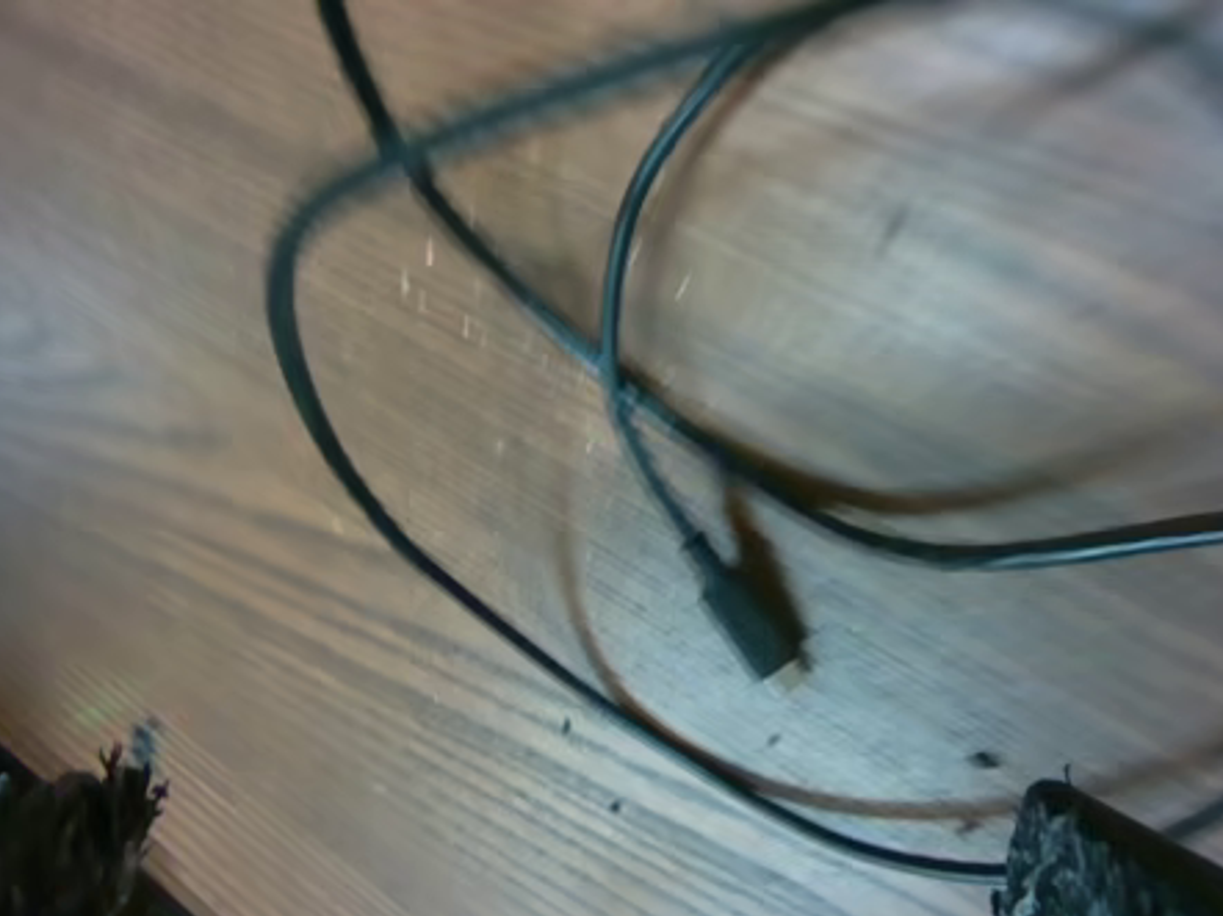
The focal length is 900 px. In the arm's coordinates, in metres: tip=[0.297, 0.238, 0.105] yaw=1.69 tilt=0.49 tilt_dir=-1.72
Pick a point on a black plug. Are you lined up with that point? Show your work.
Black plug: pixel (756, 632)
Spot straight below the gripper: (819, 523)
Offset right in the picture ≈ -0.011 m
Offset up in the picture ≈ -0.026 m
Picture right, in the arm's axes = (cos(yaw), sin(yaw)) = (cos(1.69), sin(1.69)) = (-0.119, 0.993)
Picture up, in the arm's axes = (-sin(yaw), cos(yaw)) = (-0.993, -0.119)
Move = offset right × picture right + offset up × picture up = -0.011 × (-0.119, 0.993) + (-0.026) × (-0.993, -0.119) = (0.027, -0.008) m
New position = tip + move = (0.297, 0.238) + (0.027, -0.008) = (0.324, 0.230) m
Distance to move = √(0.027² + (-0.008)²) = 0.028 m
Lined up (within 0.02 m)? 0.028 ≥ 0.02, so no
